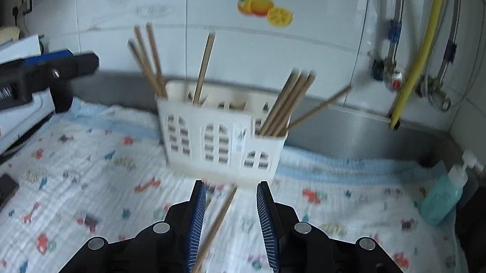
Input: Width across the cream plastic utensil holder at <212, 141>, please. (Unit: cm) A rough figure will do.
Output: Around 19 centimeters across.
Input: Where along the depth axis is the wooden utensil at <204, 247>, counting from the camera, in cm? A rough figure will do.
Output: I'd estimate 26 centimeters.
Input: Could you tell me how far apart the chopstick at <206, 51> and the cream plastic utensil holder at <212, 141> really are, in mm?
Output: They're about 132 millimeters apart.
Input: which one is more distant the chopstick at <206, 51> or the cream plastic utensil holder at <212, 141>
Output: My answer is the cream plastic utensil holder.
